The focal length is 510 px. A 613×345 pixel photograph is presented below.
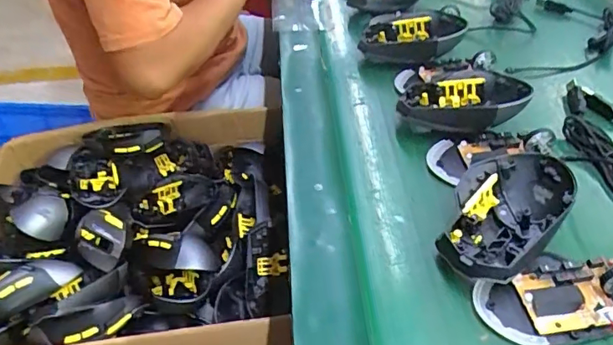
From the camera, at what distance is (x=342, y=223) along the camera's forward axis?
40.9cm

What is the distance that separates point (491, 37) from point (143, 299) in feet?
1.64

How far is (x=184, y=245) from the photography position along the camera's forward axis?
0.57 m

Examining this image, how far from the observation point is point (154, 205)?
0.70 m

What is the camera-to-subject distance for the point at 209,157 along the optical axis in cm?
75.5

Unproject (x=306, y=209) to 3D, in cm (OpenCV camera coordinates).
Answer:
(0.0, 3.1, 42.1)

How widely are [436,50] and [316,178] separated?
212 millimetres

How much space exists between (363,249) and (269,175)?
37.1 cm

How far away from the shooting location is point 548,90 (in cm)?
53.7

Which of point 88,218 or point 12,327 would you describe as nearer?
point 12,327

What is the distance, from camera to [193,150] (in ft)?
2.44

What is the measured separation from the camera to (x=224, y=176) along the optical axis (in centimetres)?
79.0

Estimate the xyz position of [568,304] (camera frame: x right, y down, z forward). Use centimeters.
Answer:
(17.4, 8.8, 33.8)

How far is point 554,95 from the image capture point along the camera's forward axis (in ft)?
1.73

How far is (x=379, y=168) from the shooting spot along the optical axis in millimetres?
460

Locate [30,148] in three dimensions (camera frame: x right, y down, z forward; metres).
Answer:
(-0.402, -0.035, 0.739)

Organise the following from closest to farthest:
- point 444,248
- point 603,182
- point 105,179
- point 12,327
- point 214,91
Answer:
1. point 444,248
2. point 603,182
3. point 12,327
4. point 105,179
5. point 214,91

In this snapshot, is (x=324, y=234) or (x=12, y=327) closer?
(x=324, y=234)

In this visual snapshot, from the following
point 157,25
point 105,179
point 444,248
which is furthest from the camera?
point 105,179

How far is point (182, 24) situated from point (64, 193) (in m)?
0.27

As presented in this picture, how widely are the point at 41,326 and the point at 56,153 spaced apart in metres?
0.30

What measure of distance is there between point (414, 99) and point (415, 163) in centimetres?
7.4
